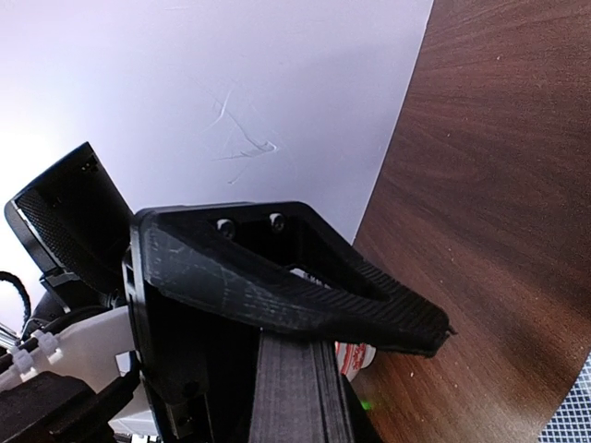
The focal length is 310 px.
Find the distance between point [150, 244] and the camera. I need it in centimeters. It's roughly 7.9 cm from the lens.
Find the distance between point [91, 41] and the camera. I need it in centimeters. It's roughly 31.9 cm from the lens.
Find the distance between point [307, 254] and the camera. I need it in centimeters. It's roughly 11.0 cm from the lens.
Find the distance between point [140, 119] and the camera. I need it in centimeters. It's roughly 37.9 cm from the lens.
